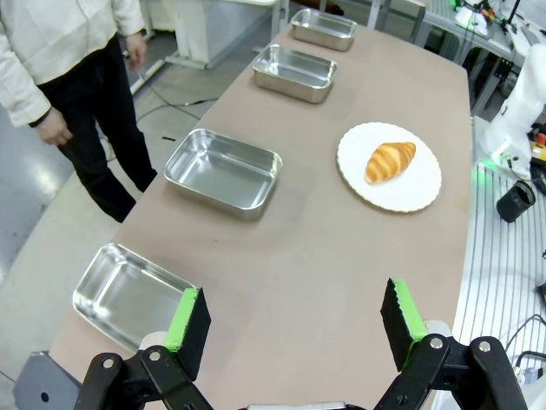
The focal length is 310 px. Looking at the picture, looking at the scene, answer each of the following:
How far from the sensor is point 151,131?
1813 mm

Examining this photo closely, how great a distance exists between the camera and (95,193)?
1172 millimetres

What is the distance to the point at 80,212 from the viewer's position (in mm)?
1513

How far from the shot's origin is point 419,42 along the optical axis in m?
1.474

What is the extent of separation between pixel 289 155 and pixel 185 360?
533mm

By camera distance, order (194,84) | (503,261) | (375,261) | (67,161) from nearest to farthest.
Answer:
1. (375,261)
2. (503,261)
3. (67,161)
4. (194,84)

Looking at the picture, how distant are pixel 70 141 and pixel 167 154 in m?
0.864

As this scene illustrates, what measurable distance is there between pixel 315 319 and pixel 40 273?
1.578 m

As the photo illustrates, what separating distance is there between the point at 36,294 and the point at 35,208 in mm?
533

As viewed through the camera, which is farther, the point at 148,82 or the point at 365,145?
the point at 148,82

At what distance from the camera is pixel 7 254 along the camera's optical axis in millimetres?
1341

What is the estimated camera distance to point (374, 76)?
0.768 meters

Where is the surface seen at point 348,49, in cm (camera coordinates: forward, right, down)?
(82.5, 22.0, -45.4)

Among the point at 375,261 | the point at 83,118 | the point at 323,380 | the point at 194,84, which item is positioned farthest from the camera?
the point at 194,84

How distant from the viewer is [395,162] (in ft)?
1.843

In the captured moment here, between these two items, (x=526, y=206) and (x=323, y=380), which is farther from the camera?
(x=526, y=206)

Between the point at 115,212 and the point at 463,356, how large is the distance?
4.822ft

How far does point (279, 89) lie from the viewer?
69.3 centimetres

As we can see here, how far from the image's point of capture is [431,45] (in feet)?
7.532

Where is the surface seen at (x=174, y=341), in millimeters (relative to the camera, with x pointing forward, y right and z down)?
(103, -36, 49)

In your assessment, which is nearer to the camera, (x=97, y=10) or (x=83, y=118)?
(x=97, y=10)

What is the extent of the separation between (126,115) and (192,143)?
0.641m

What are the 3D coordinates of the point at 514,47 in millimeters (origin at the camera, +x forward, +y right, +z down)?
(1148, 1266, -831)
